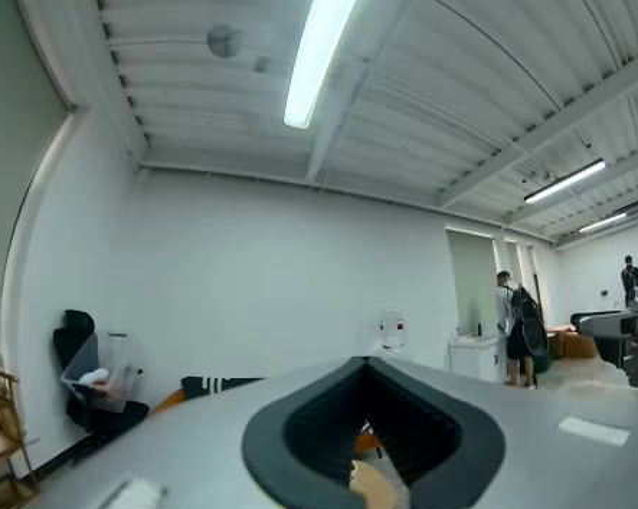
the point at (461,317) distance from lens: 2.72m
the point at (473,262) z distance from camera: 3.10m
lens-to-point at (483,75) distance: 1.08m
the point at (295,125) to the point at (483,75) dist: 1.53m
farther one between the point at (530,207) and the point at (527,240): the point at (527,240)
direct distance the point at (461,317)–the point at (530,207): 2.50m
straight-line distance the point at (457,102) to the point at (527,240): 4.57m
the point at (295,125) range from camera: 1.45m
